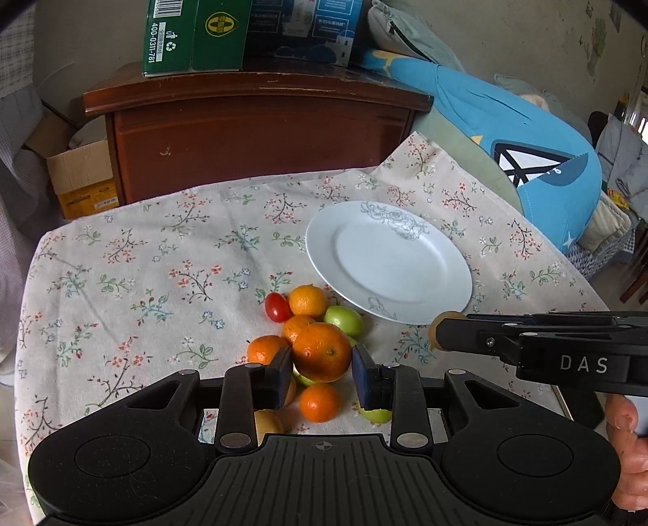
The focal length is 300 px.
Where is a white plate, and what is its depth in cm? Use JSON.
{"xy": [383, 258], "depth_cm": 34.3}
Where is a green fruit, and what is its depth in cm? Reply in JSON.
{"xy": [345, 318], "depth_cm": 25.0}
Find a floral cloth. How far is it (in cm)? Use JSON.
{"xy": [138, 293], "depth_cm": 24.8}
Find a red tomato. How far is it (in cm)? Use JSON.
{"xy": [278, 309], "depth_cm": 25.4}
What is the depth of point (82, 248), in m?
0.266
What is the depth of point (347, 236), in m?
0.356
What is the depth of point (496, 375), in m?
0.256
